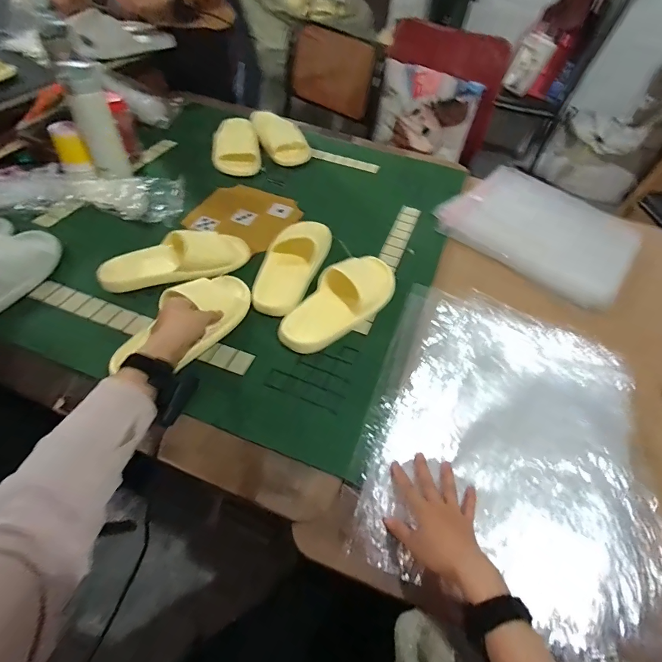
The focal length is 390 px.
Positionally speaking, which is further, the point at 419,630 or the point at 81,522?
the point at 419,630

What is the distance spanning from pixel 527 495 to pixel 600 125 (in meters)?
2.02

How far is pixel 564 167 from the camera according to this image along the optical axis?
1.95m

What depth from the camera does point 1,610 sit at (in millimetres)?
273

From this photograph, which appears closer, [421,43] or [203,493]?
[203,493]

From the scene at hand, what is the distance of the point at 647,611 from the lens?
0.43m

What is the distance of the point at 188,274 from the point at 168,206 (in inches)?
8.11

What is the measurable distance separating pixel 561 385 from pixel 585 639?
12.57 inches

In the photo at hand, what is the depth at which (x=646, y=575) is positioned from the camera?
448 mm

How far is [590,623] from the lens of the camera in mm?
427

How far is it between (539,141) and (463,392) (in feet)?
6.36

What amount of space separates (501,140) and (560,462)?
1.99 meters

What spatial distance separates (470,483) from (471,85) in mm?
1311

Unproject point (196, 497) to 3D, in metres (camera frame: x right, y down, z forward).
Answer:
(-0.348, 0.435, 1.067)

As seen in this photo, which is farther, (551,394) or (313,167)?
(313,167)

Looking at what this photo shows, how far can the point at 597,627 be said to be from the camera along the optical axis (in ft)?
1.40

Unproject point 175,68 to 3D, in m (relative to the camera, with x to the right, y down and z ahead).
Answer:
(-0.437, -0.756, 1.117)

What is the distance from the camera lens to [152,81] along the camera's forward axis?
107.8cm

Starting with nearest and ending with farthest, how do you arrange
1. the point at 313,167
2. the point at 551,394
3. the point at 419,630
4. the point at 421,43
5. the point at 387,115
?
the point at 419,630, the point at 551,394, the point at 313,167, the point at 421,43, the point at 387,115

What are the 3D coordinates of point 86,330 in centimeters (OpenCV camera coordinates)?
(-44.0, -0.3, 74.1)

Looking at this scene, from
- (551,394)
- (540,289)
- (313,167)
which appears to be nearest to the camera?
(551,394)

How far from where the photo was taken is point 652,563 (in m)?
0.45

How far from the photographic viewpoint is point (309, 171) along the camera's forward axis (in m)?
0.98
